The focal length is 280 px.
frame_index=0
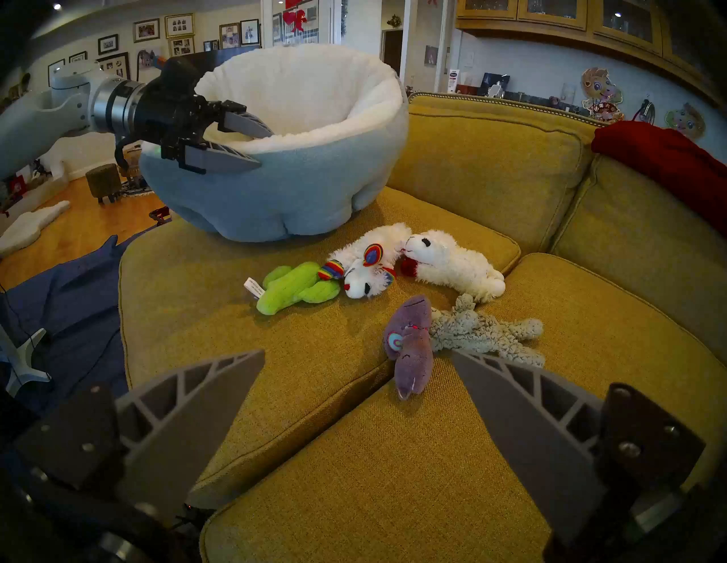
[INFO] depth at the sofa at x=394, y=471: 8.4 in
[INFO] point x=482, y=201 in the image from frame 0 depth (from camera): 24.4 in
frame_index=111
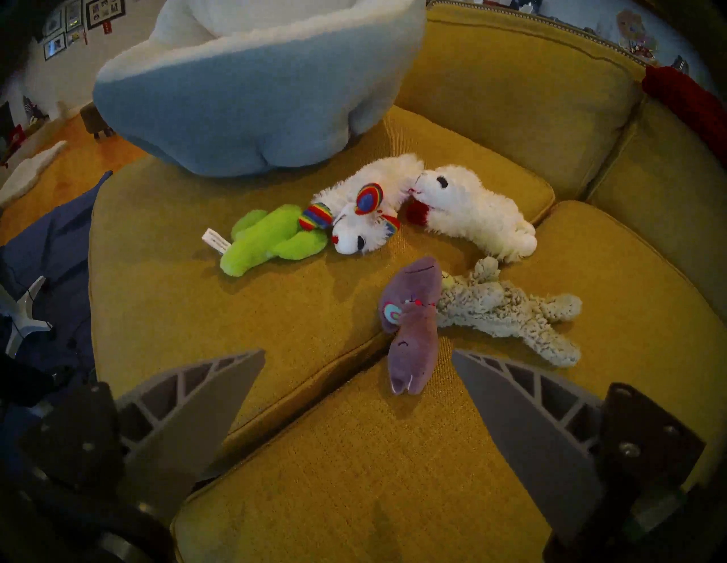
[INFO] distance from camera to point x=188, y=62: 7.9 in
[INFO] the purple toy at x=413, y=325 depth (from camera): 8.3 in
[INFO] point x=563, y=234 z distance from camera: 13.2 in
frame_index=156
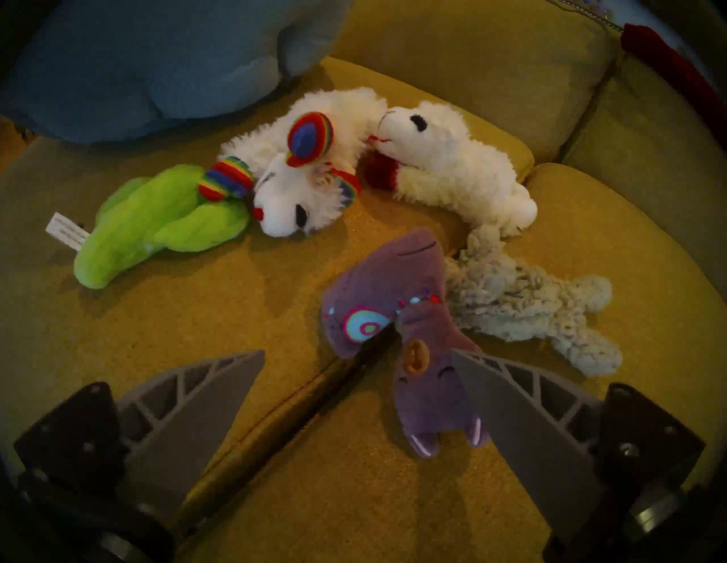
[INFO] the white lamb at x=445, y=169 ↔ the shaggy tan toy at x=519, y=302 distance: 4.8 in
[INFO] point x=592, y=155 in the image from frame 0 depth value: 20.1 in
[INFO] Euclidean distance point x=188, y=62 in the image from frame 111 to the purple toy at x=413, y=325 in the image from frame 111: 11.6 in
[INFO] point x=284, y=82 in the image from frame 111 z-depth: 9.2 in
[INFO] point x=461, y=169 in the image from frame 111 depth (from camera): 11.6 in
